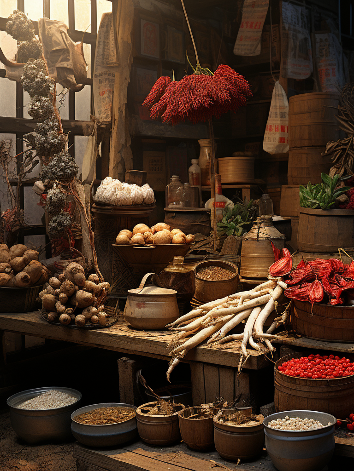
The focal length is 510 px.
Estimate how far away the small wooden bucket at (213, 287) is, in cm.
325.0
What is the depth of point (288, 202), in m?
5.465
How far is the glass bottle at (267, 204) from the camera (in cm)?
590.6
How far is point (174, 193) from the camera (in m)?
5.336
